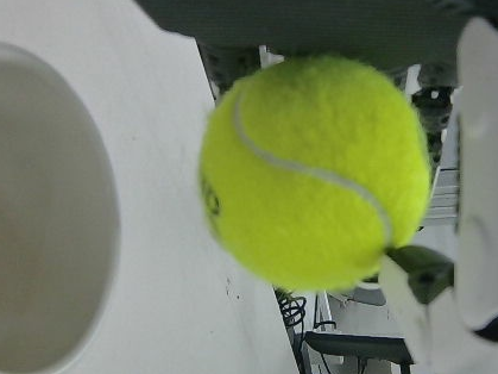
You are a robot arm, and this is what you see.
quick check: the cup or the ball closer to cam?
The ball is closest.

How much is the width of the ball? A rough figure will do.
Best guess: 2 inches.

